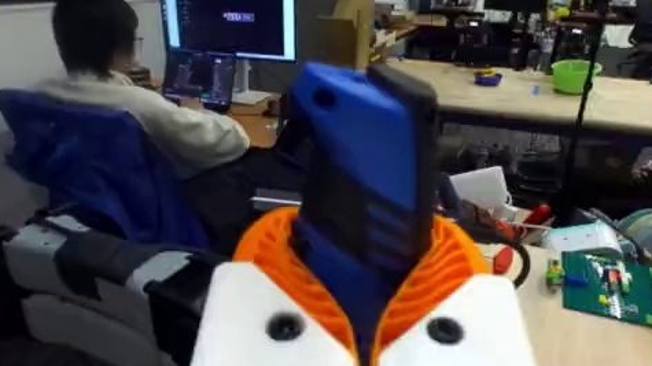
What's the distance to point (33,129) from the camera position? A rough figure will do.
Point (33,129) sits about 54 inches away.
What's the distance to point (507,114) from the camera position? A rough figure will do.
Point (507,114) sits about 79 inches away.
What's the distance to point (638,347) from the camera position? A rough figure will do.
Point (638,347) sits about 24 inches away.
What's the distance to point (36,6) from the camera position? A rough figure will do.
Point (36,6) sits about 86 inches away.
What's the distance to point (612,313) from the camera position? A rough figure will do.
Point (612,313) sits about 27 inches away.
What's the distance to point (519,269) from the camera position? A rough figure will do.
Point (519,269) sits about 31 inches away.
